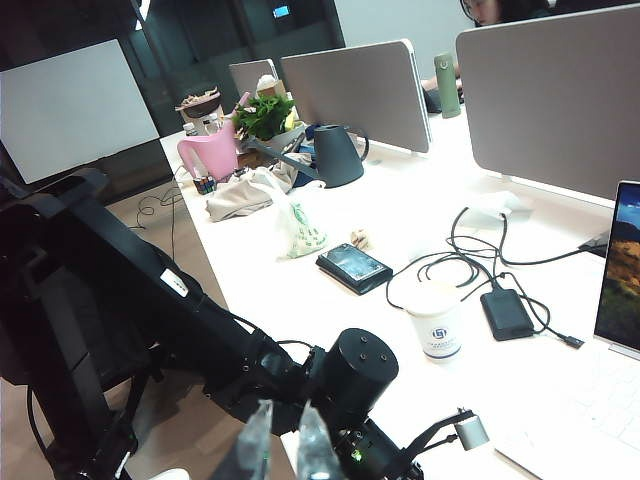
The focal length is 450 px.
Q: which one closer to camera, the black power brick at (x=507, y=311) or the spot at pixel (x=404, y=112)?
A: black power brick at (x=507, y=311)
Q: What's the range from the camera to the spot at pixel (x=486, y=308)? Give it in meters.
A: 0.668
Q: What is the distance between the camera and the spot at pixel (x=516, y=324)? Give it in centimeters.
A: 61.5
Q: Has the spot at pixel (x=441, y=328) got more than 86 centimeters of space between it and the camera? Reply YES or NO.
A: NO
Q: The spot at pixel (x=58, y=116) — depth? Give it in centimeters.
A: 401.0
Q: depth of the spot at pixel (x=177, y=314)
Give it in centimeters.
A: 41.5
